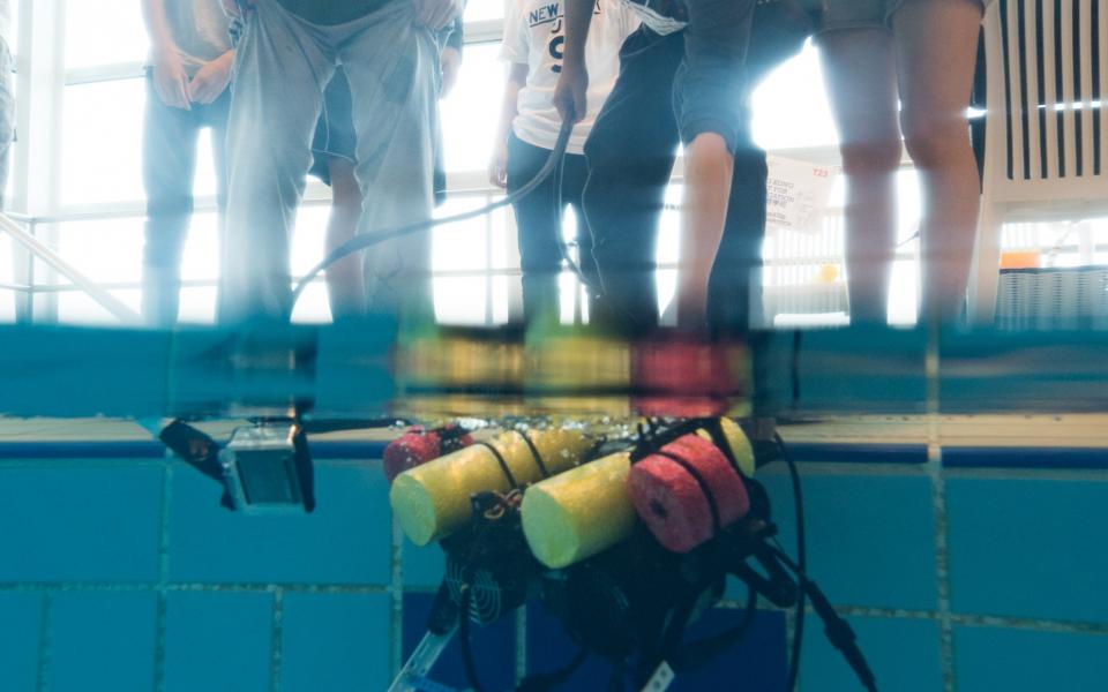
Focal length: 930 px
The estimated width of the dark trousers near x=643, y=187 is 0.40 m.
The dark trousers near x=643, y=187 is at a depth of 2.01 m.
